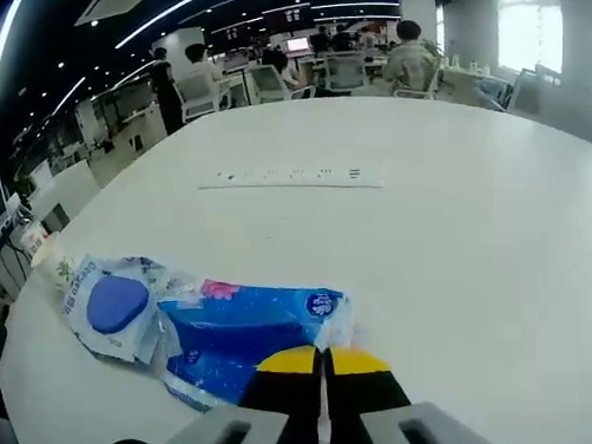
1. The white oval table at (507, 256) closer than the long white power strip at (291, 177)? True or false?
true
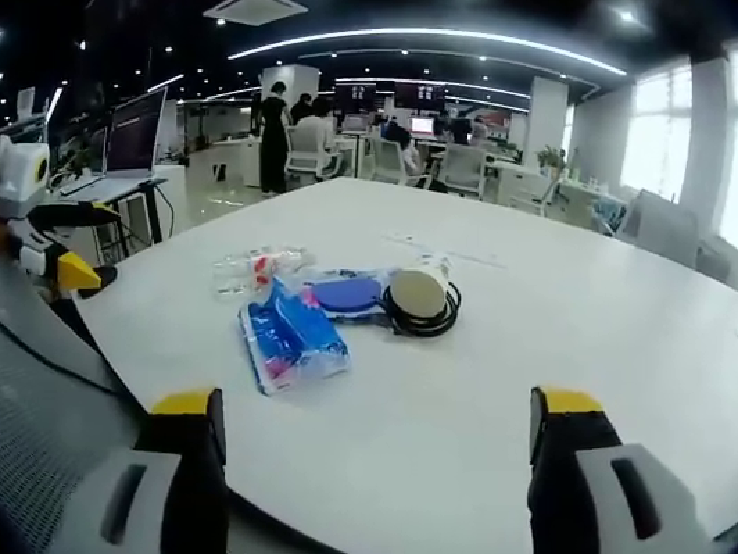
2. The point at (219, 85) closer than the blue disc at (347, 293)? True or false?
false
